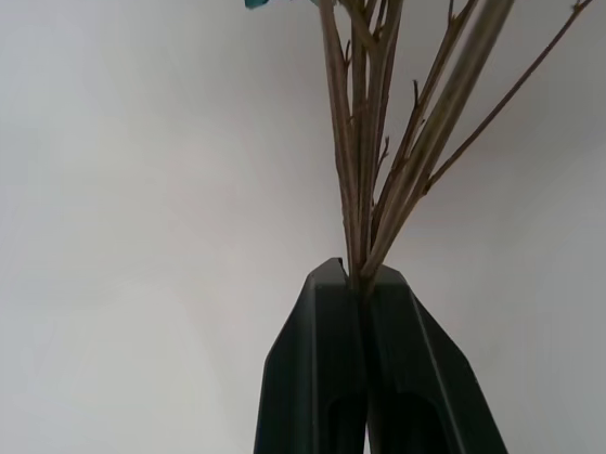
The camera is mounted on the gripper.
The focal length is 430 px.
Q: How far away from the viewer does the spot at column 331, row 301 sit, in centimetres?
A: 7.4 cm.
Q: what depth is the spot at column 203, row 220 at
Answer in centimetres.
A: 14.9 cm.
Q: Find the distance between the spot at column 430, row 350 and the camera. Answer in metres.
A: 0.068 m.
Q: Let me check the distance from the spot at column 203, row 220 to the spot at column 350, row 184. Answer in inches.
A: 3.3 in.
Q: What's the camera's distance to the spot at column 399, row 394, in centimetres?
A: 6.2 cm.
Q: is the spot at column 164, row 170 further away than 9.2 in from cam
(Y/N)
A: N.
